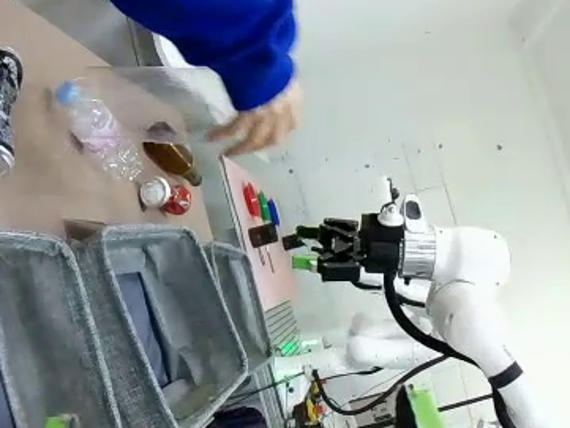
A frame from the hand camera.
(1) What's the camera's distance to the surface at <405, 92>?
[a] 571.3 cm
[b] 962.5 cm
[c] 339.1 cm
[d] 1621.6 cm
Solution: [c]
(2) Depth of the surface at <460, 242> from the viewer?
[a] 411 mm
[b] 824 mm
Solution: [b]
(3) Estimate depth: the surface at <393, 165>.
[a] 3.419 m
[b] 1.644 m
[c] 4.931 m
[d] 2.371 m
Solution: [a]
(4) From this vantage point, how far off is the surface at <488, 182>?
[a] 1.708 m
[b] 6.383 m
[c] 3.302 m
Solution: [c]
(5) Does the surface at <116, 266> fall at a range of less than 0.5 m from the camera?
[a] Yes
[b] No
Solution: [b]
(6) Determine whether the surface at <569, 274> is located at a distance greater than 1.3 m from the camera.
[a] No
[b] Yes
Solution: [b]
